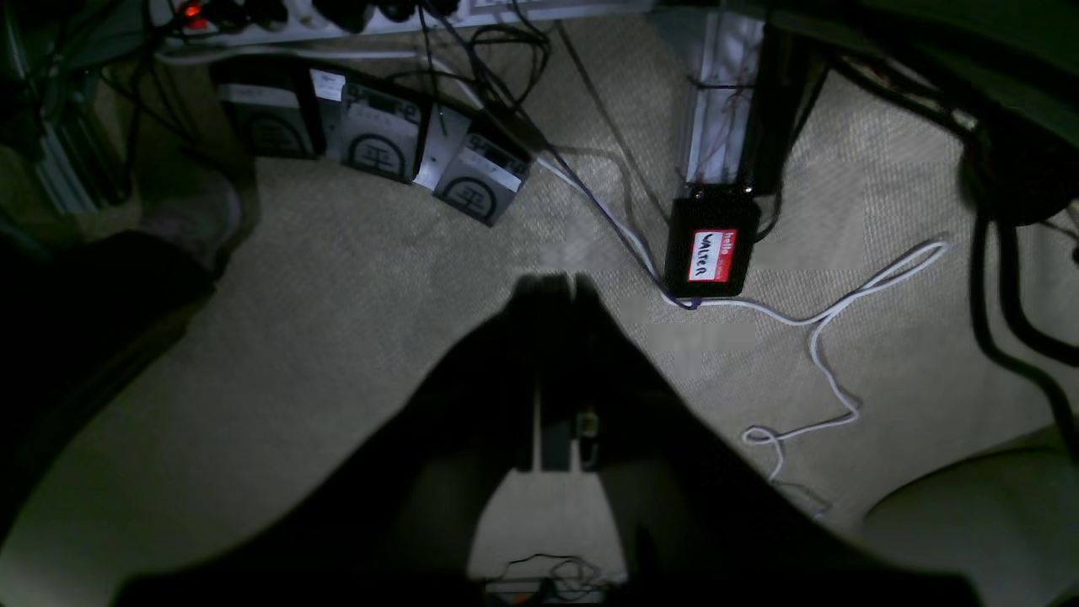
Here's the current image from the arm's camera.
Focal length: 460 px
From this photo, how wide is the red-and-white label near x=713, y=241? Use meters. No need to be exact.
Roughly 0.05 m.
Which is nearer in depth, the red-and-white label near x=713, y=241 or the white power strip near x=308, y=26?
Closer: the white power strip
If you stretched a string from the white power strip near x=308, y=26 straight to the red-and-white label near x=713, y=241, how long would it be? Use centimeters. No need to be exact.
The distance is about 50 cm.
